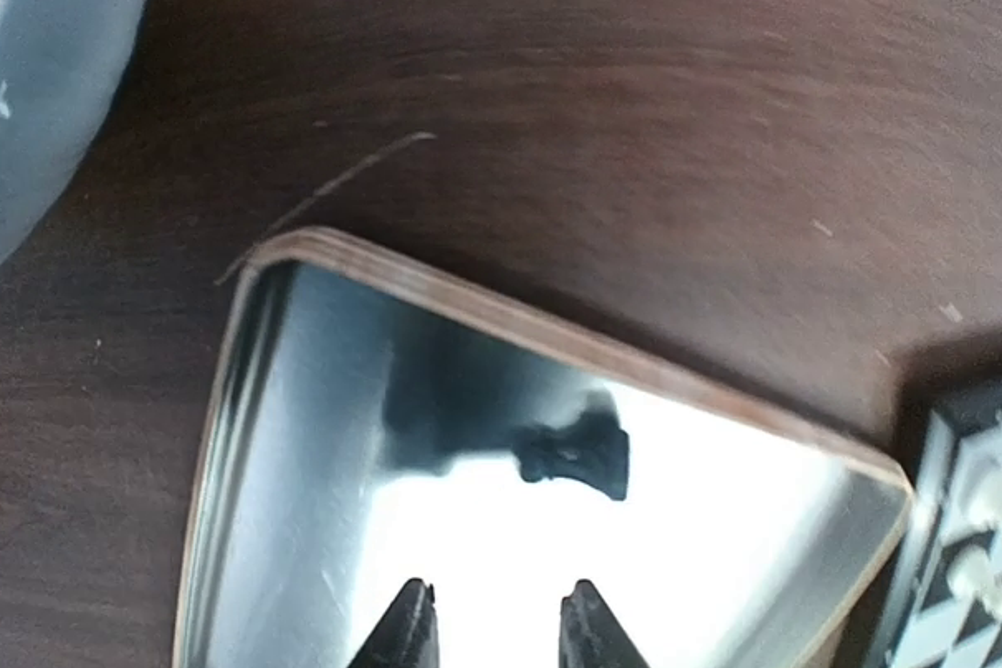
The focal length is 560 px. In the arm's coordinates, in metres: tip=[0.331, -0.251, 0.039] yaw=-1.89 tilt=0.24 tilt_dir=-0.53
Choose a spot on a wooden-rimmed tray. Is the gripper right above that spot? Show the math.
Wooden-rimmed tray: at (445, 308)
Going straight down, the gripper lands at: (492, 519)
Error right in the image ≈ -0.010 m
Error up in the image ≈ 0.049 m
Image right, in the arm's axes = (cos(yaw), sin(yaw)) = (cos(-1.89), sin(-1.89)) = (-0.314, -0.949)
Image up, in the arm's axes = (-sin(yaw), cos(yaw)) = (0.949, -0.314)
Move = error right × image right + error up × image up = -0.010 × (-0.314, -0.949) + 0.049 × (0.949, -0.314) = (0.050, -0.006) m
Goal = tip + move = (0.331, -0.251) + (0.050, -0.006) = (0.381, -0.257) m
Length of the move = √(0.050² + (-0.006)²) = 0.050 m
Lined up (within 0.02 m)? 0.050 ≥ 0.02, so no
